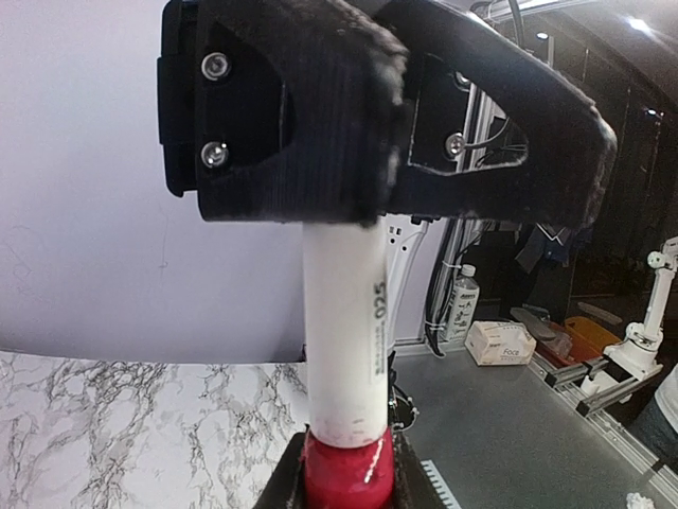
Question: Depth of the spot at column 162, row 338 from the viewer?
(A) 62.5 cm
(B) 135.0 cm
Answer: (A) 62.5 cm

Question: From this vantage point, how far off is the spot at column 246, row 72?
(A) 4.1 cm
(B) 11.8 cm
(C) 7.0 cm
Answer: (C) 7.0 cm

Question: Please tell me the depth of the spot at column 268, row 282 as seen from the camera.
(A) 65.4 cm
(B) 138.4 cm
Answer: (A) 65.4 cm

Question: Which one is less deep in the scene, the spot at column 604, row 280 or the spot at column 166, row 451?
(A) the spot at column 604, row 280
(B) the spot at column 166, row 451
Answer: (B) the spot at column 166, row 451

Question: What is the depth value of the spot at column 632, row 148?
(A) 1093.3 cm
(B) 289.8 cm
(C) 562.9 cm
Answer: (B) 289.8 cm

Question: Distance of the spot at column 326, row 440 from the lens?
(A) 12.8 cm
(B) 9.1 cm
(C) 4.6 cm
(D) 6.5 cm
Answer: (D) 6.5 cm

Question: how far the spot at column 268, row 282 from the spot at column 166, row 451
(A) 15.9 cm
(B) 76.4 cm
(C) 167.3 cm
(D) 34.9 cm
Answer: (D) 34.9 cm

